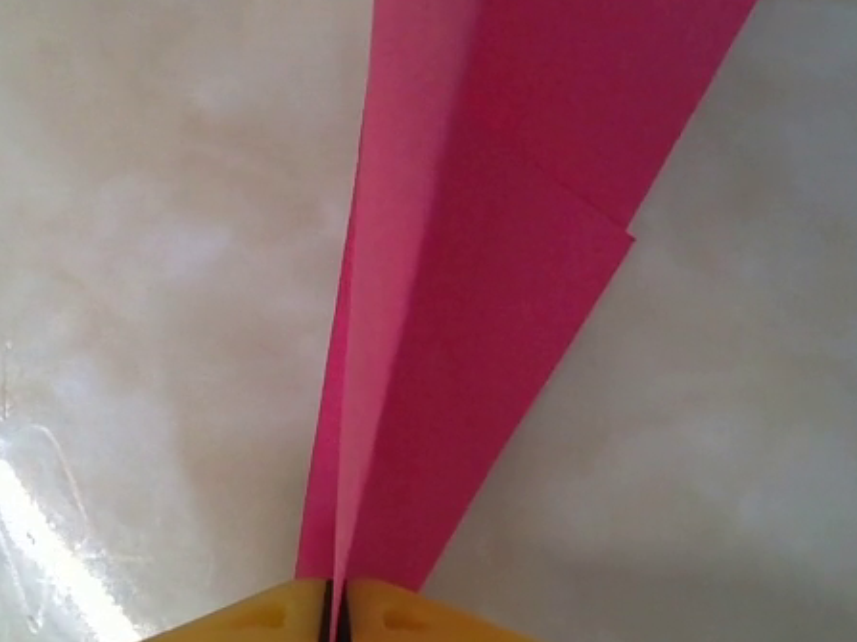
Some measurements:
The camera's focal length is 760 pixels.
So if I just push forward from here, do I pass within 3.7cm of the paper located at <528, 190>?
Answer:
nope
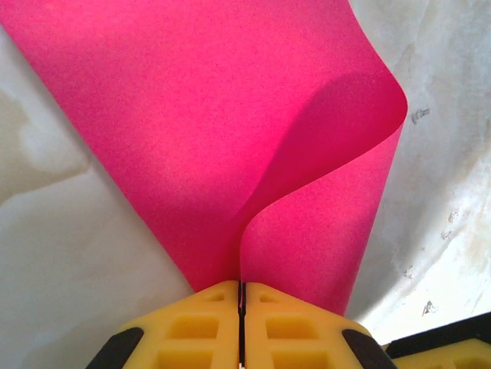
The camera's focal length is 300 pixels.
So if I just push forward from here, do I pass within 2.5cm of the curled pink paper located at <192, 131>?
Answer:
nope
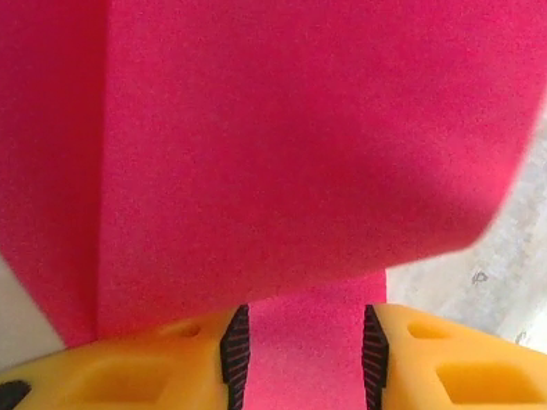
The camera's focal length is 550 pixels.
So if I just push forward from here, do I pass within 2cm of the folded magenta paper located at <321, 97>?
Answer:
nope
